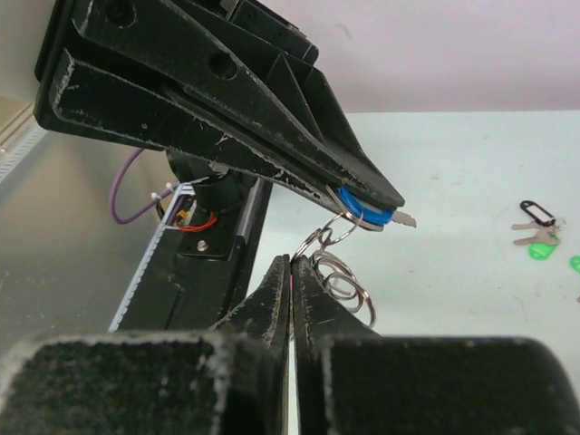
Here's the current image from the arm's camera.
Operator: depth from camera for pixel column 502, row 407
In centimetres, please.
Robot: 3.0 cm.
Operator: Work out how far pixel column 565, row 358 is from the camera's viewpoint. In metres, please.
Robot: 0.375 m.
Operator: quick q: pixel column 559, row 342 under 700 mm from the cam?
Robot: Yes.
